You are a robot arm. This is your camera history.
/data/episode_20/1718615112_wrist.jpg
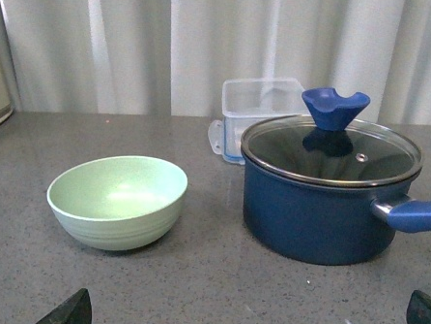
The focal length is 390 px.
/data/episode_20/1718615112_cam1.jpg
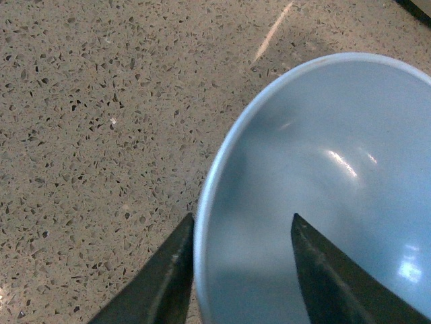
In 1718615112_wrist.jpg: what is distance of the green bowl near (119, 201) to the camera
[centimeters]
42.6 centimetres
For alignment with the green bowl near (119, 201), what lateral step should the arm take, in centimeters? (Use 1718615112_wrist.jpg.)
10.9 centimetres left
